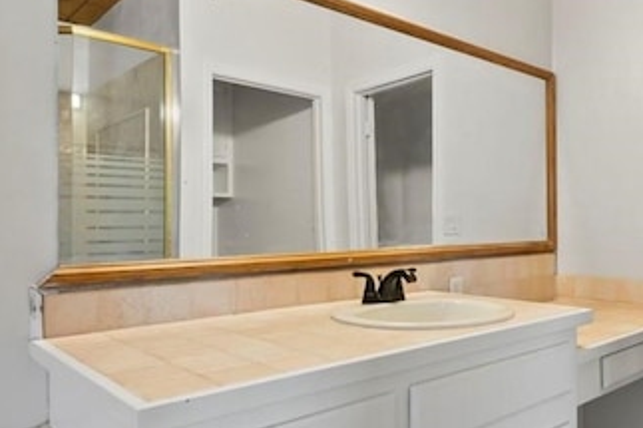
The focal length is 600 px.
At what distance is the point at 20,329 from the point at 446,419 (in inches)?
33.7

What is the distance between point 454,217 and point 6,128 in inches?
52.1

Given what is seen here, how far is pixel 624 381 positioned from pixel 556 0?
1588mm

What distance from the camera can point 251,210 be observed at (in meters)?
1.62

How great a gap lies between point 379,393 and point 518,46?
171cm

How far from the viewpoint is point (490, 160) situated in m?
2.18

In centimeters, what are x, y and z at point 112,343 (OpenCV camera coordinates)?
(-39, 25, 128)

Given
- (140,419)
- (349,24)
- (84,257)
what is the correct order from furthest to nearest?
(349,24)
(84,257)
(140,419)

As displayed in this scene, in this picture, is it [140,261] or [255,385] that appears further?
[140,261]

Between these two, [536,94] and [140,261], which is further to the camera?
[536,94]

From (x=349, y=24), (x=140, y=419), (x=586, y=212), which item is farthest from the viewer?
(x=586, y=212)

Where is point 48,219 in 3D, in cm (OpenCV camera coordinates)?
(-53, 1, 135)

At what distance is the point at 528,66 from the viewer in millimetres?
2285

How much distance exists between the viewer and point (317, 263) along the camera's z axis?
5.67 ft

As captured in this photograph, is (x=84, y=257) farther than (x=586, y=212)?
No

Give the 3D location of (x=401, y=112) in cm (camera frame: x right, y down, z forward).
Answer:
(27, -33, 193)

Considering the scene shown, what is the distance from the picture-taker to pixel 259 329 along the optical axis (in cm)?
137

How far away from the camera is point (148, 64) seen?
1.47 m

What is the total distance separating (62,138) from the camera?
4.47 ft

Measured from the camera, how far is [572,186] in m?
2.31

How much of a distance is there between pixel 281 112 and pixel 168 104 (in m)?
0.31

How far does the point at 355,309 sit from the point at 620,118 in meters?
1.33

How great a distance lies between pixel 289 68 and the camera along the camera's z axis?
1.69m
